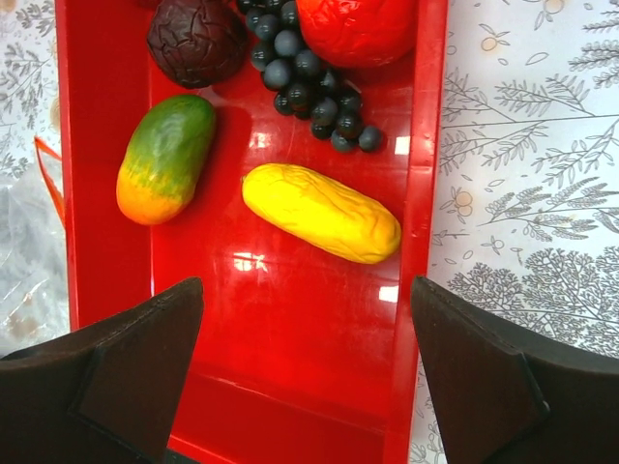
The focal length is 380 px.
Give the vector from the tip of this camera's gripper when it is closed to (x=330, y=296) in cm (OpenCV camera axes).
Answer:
(1.7, 2.8, 14.7)

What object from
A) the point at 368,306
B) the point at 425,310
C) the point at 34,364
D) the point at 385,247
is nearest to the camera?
the point at 34,364

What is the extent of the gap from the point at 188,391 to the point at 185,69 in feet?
0.893

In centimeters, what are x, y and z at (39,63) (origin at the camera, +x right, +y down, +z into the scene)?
(-31.1, -19.9, 43.1)

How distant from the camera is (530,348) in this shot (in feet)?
0.258

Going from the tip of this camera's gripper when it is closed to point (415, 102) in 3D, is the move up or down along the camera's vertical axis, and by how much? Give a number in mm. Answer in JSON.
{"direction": "up", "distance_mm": 84}

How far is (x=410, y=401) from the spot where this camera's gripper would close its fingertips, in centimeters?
10.5

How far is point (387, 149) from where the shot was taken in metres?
0.265

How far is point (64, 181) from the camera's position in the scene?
31.0 centimetres

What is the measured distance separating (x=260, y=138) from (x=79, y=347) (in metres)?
0.252

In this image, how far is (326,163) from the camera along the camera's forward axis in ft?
0.938

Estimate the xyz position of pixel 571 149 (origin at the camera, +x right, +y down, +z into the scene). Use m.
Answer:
(0.154, -0.051, 0.222)

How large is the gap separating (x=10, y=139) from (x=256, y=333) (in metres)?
0.416

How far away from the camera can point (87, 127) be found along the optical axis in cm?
31.0

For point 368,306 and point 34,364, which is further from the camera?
point 368,306

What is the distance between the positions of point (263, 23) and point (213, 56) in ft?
0.157

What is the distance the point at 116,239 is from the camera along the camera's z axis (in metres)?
0.344

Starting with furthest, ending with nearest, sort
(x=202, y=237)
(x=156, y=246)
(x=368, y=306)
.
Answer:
(x=156, y=246) → (x=202, y=237) → (x=368, y=306)

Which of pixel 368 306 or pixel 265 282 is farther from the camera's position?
pixel 265 282

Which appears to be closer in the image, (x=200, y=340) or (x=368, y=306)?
(x=368, y=306)

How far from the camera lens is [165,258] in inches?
14.58

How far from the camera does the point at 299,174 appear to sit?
0.844 feet

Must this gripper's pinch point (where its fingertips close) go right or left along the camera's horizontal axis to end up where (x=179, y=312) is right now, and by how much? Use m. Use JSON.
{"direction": "left", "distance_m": 0.041}

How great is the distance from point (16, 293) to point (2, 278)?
3.7 centimetres

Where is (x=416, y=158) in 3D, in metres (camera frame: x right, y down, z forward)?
(0.052, -0.039, 0.187)

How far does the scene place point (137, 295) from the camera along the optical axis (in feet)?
1.216

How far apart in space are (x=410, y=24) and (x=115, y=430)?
21.6 cm
